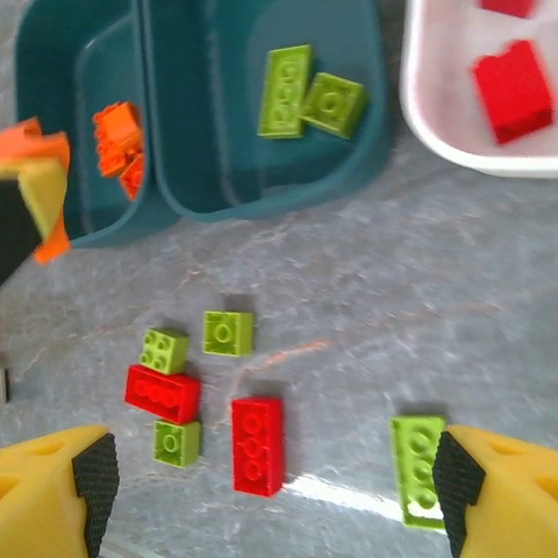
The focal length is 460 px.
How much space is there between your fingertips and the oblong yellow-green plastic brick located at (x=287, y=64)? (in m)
0.300

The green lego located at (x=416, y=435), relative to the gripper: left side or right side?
right

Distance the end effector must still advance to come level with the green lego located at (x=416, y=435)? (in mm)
132

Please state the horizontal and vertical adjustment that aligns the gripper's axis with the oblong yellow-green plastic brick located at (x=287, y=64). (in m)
0.010 to the right, 0.066 up

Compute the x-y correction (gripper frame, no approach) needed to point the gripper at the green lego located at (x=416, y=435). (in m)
0.085 to the right, 0.131 down

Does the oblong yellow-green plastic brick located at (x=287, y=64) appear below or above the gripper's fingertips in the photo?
above

